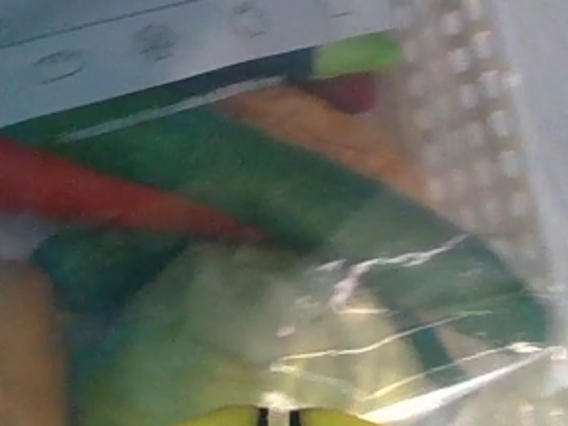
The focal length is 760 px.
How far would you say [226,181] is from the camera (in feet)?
0.723

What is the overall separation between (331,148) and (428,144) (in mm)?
63

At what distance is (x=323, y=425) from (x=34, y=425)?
138 mm

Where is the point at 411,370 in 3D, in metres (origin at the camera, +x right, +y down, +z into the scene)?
(0.036, 0.044, 0.216)

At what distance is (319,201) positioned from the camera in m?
0.222

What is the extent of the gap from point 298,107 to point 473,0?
76 mm

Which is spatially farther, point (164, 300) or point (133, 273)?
point (133, 273)

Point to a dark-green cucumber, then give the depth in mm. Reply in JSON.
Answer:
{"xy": [269, 181], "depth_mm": 221}

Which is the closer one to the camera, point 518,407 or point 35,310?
point 35,310

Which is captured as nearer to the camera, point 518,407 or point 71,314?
point 71,314

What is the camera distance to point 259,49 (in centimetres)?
21.1

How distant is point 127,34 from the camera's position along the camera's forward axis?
20.6cm

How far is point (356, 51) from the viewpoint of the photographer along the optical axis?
0.836 feet

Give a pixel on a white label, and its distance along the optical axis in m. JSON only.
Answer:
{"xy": [142, 26], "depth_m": 0.207}

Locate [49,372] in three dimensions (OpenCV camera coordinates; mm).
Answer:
(-64, 43, 206)

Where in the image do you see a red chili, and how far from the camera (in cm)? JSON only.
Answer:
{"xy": [35, 181], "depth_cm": 22.0}

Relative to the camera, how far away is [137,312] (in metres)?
0.206

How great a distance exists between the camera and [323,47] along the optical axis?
0.221 m

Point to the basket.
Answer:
(425, 35)

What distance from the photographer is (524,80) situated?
36.4 centimetres

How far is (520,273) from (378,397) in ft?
0.256

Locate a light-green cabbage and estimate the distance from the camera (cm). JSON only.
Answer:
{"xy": [211, 347], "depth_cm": 19.3}
